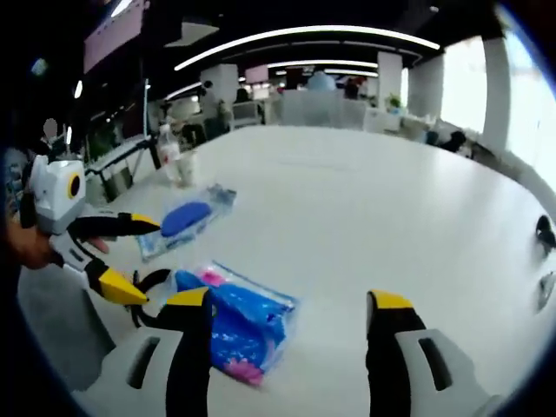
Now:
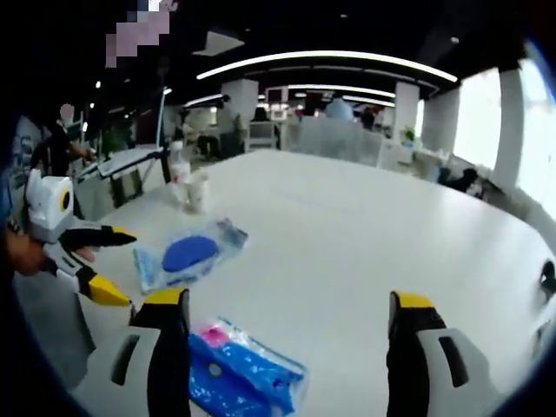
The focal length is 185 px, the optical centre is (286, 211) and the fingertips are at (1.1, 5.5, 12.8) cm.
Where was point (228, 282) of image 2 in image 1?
[221, 235]
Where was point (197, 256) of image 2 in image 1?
[191, 218]
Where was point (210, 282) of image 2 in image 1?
[205, 238]
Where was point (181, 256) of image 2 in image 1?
[176, 221]
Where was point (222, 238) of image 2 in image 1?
[214, 200]
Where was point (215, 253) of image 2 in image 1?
[207, 213]
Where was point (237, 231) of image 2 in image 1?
[227, 191]
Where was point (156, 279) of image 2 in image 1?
[156, 245]
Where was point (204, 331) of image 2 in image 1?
[200, 275]
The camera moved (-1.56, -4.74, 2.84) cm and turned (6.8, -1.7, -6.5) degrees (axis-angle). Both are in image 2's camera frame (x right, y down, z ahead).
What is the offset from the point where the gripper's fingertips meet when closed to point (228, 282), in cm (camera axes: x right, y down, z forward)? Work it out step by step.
Same point in image 1: (221, 235)
Lens distortion: too large to triangulate
Depth by eye ≈ 25.7 cm
Right of the camera ≈ -8.9 cm
Down from the camera ≈ 10.9 cm
From the fingertips = (right, down, depth) - fingertips = (-8.9, 10.9, 25.7) - (1.1, 5.5, 12.8) = (-10.0, 5.4, 12.9) cm
If I closed now, would that point be between the fingertips? no
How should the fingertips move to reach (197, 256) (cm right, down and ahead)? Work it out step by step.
Same point in image 1: (191, 218)
Lens distortion: too large to triangulate
Depth by eye ≈ 28.7 cm
Right of the camera ≈ -15.4 cm
Down from the camera ≈ 7.8 cm
From the fingertips = (right, down, depth) - fingertips = (-15.4, 7.8, 28.7) - (1.1, 5.5, 12.8) = (-16.5, 2.3, 15.9) cm
If I closed now, would that point be between the fingertips? no
